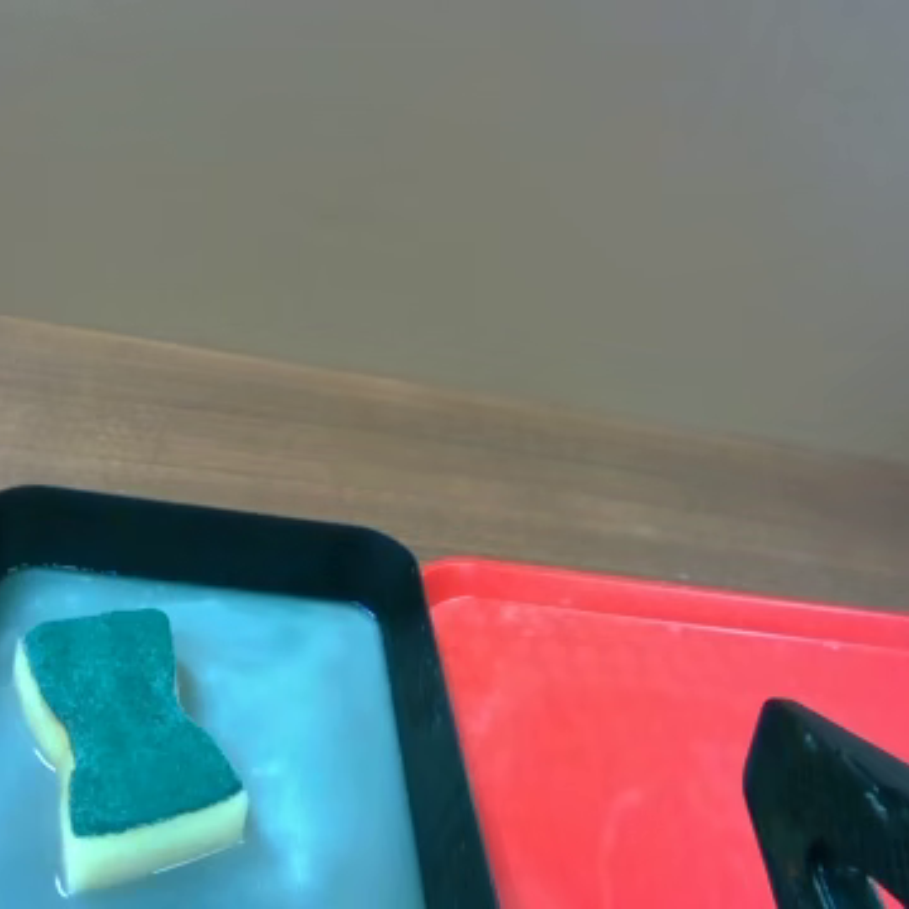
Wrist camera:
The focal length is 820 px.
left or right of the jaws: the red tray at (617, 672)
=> right
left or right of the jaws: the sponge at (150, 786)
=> left
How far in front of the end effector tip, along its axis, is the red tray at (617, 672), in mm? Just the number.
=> 225
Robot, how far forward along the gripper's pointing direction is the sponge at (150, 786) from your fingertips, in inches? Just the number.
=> 4.2
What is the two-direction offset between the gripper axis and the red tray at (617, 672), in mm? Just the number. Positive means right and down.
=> 128, 184
